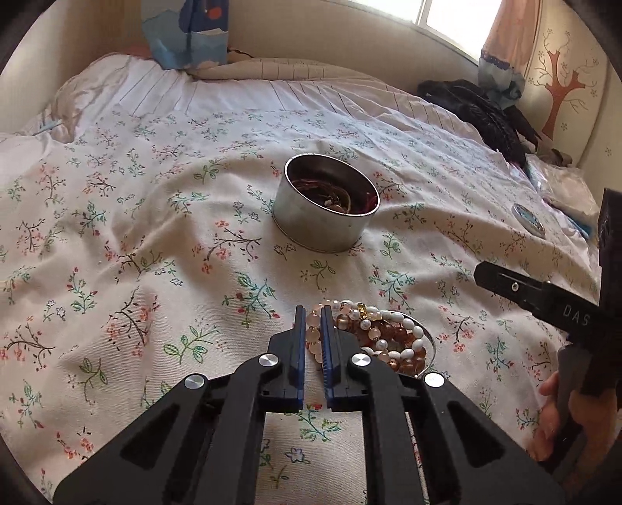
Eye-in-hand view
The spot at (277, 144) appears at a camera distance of 0.301 m.
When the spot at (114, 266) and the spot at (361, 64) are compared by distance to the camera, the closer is the spot at (114, 266).
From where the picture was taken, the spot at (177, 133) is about 0.334 m away.
